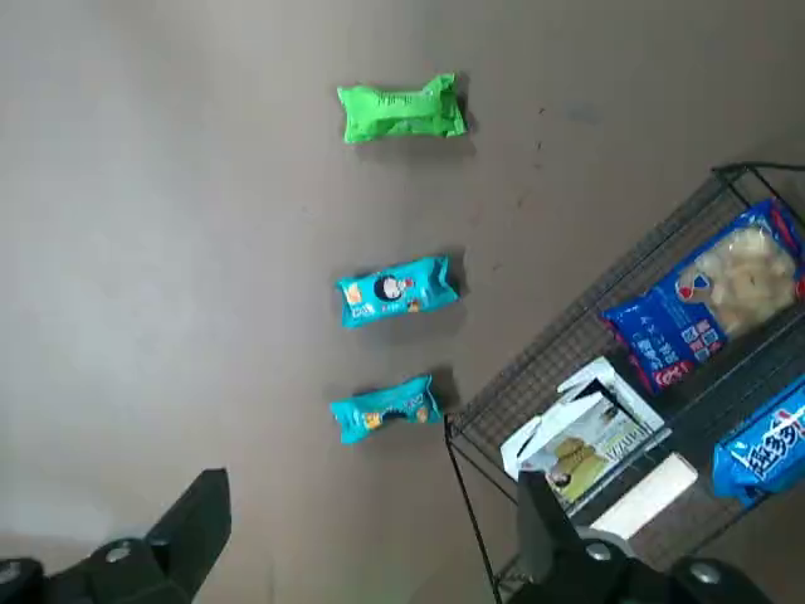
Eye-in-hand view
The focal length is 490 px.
For the fingers to point right at the green chips packet at (x=379, y=113), the wrist-cam view says move up.
The gap from the gripper tips to the crinkly teal-blue snack packet at (x=415, y=286) is around 0.365m.
Measured sideways from the fingers, the position of the teal chip packet at (x=361, y=414) is 0.039m left.
From the viewpoint of this photo, the green chips packet at (x=379, y=113) is 0.474m away.
